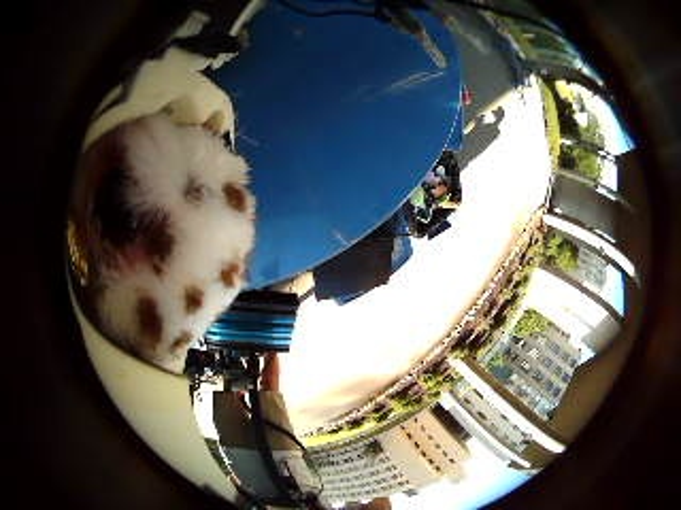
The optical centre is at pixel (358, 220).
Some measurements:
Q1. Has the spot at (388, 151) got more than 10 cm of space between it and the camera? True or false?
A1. True

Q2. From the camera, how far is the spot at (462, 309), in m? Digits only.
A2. 2.996

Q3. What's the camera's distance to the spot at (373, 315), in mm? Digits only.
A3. 1690

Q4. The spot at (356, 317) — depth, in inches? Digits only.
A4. 62.3

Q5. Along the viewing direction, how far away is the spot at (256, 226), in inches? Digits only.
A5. 8.0

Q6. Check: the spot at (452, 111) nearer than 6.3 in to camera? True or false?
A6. False

